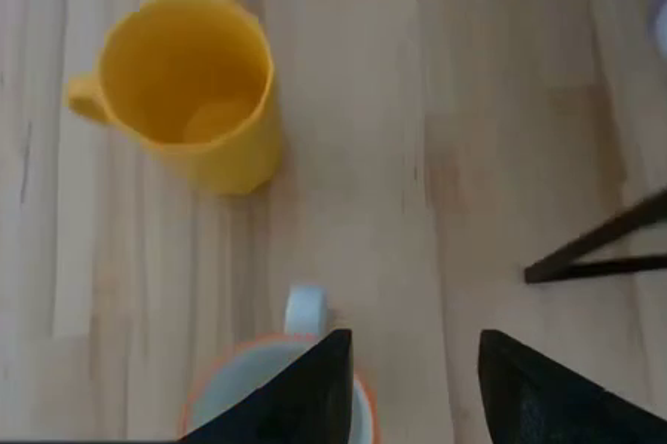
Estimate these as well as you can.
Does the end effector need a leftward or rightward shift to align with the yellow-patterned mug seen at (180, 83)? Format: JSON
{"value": "left"}
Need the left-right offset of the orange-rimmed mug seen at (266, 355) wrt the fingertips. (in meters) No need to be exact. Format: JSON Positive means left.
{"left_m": 0.06}
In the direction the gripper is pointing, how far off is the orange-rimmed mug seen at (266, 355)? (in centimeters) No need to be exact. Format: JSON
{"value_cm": 9}
